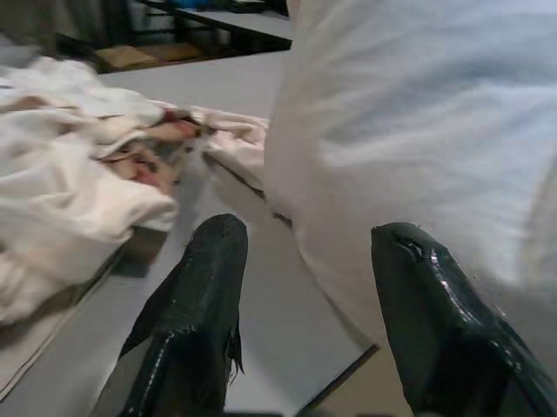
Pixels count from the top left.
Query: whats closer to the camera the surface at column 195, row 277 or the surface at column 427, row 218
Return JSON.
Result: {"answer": "surface at column 195, row 277"}
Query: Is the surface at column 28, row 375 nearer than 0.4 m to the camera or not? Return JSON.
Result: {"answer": true}
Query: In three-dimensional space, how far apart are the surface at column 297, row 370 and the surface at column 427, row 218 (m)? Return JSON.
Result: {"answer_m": 0.114}
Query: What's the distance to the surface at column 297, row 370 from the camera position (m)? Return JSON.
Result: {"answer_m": 0.203}
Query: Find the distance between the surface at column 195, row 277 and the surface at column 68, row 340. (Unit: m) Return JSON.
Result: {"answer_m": 0.203}
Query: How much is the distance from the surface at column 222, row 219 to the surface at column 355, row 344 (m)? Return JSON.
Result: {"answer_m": 0.166}
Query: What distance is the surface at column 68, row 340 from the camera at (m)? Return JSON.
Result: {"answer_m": 0.219}
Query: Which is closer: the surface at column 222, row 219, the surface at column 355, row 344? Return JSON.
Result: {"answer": "surface at column 222, row 219"}
